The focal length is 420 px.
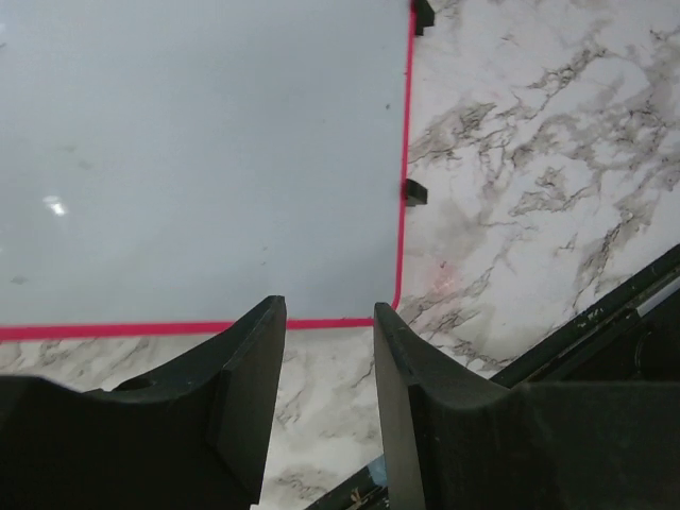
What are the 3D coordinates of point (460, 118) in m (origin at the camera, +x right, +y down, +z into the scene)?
(0.104, -0.125, 0.367)

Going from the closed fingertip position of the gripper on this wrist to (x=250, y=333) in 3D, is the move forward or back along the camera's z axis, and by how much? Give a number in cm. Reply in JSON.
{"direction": "back", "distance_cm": 4.0}

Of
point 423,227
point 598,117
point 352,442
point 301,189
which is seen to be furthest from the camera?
point 598,117

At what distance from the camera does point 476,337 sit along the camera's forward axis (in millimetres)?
359

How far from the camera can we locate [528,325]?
0.371m

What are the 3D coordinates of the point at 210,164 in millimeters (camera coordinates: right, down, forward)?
(-67, -48, 210)

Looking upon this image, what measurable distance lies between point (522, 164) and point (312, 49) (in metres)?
0.222

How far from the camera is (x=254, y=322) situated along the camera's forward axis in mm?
117

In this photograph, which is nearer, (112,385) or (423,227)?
(112,385)

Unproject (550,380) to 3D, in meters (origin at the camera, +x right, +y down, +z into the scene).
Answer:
(0.188, 0.109, 0.374)

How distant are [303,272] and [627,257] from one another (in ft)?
1.094

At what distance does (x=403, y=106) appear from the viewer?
1.058ft

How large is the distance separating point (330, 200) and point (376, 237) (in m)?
0.050

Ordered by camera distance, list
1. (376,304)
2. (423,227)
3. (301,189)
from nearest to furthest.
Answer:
(376,304) < (301,189) < (423,227)

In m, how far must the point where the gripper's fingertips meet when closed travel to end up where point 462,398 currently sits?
0.084

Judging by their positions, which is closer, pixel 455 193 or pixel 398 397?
pixel 398 397

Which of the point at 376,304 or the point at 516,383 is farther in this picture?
the point at 516,383

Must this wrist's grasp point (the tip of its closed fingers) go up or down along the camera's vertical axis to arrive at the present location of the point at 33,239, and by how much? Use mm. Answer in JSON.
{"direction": "up", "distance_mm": 26}

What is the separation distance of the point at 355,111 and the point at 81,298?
0.668ft

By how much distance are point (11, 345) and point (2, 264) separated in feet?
0.558

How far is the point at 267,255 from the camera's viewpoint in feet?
0.780

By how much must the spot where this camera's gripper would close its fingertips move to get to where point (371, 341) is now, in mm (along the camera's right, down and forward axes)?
(29, 47, 189)

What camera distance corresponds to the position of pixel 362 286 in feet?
0.962

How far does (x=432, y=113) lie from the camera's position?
36.1 centimetres

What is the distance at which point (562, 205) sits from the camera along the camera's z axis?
38.6 centimetres

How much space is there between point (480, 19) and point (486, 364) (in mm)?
311

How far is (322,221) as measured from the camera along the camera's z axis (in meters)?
0.267
